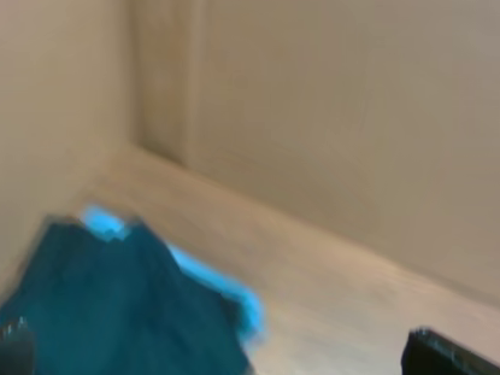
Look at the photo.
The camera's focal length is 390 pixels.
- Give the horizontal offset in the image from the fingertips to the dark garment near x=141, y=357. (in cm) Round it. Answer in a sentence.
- Laterally, the dark garment near x=141, y=357 lies away from the gripper tips by 8 cm to the left.
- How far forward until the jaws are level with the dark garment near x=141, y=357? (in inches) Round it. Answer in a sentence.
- Only counting the approach direction, the dark garment near x=141, y=357 is forward of the fingertip plane by 8 in.
